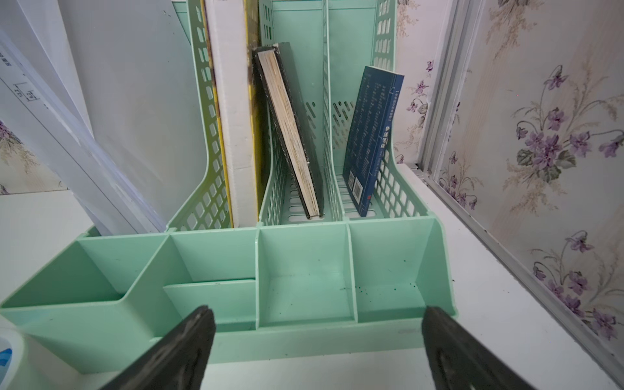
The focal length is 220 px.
[request] What's the range from the camera to the green organizer at (304, 287) in centimetres? No need to be exact. Format: JSON
[reply] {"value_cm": 22}
[request] What's the range from the camera to the spot at pixel (318, 365) in centimetres? No need to be exact. Format: JSON
[reply] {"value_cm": 19}
[request] What's the range from the camera to the spot at pixel (341, 358) in centimetres? No need to be exact. Format: JSON
[reply] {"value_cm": 19}
[request] What's the range from the camera to the spot at pixel (413, 99) in centimetres? No need to be exact. Format: JSON
[reply] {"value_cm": 47}
[request] What's the range from the camera to the spot at pixel (323, 225) in centimetres? No need to be exact. Format: JSON
[reply] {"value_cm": 21}
[request] What's the range from the camera to the spot at pixel (525, 58) in centimetres? No need to be exact. Format: JSON
[reply] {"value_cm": 30}
